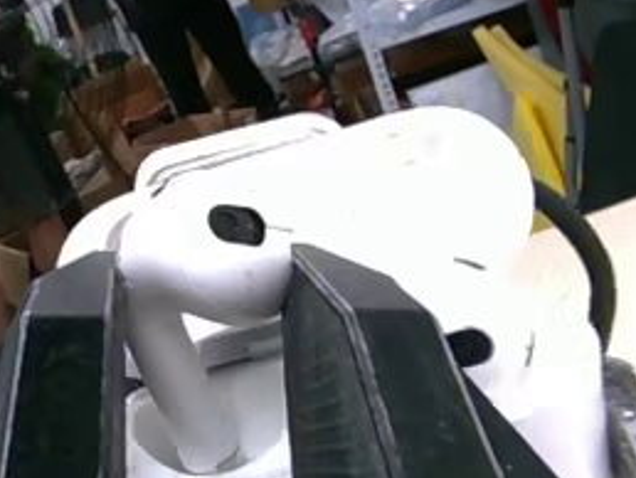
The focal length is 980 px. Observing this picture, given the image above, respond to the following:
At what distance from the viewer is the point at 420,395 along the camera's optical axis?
0.239 feet

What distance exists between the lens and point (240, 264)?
96 millimetres

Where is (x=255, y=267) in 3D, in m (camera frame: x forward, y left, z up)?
(0.096, 0.006, -0.003)

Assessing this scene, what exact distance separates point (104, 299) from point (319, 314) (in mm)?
19

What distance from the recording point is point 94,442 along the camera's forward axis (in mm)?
64

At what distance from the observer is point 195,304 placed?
0.10 metres

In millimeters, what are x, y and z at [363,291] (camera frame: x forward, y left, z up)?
(86, -4, -4)

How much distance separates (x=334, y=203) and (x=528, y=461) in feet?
0.23

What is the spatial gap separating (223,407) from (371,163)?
0.146ft

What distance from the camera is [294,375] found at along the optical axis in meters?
0.09

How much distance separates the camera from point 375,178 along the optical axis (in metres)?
0.14

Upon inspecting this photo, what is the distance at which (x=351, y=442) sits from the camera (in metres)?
0.07

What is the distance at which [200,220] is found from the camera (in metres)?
0.10

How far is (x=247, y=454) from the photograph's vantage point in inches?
4.75

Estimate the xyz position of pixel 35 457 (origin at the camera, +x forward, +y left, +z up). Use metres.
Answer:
(0.062, 0.018, -0.014)
